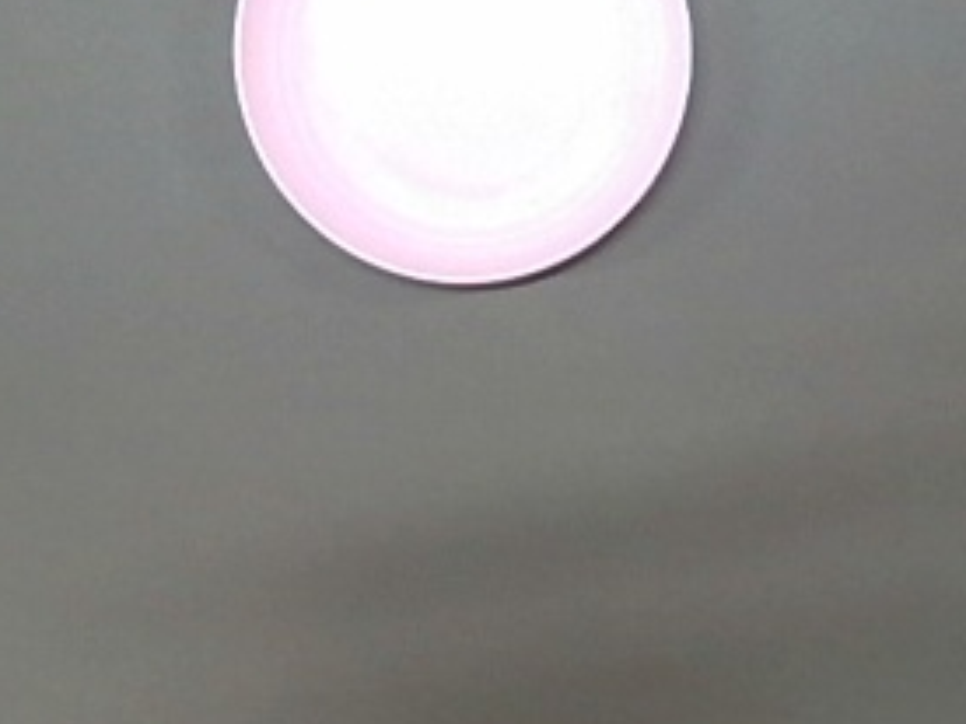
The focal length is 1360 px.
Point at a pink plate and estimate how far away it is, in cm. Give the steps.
Pixel: (460, 47)
Edge pixels: (236, 50), (687, 50)
Apparent size = 687 - 236 = 451 px
Actual size ≈ 19.6 cm
Distance from the camera = focal length * actual size / apparent size = 1360 * 19.6 / 451 = 59.1 cm
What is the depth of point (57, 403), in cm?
63.3
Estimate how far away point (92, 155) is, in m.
0.62
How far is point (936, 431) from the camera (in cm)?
62.2
